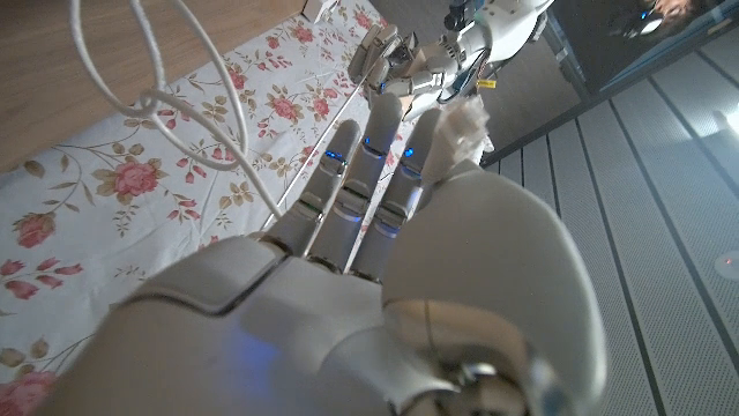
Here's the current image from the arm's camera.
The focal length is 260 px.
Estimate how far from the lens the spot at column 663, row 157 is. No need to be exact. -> Approximately 51in.
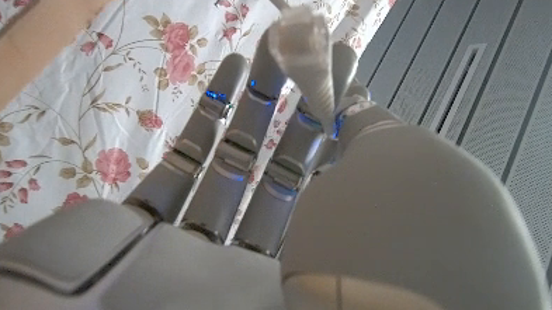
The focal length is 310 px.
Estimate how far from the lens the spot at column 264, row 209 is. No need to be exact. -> Approximately 5in.
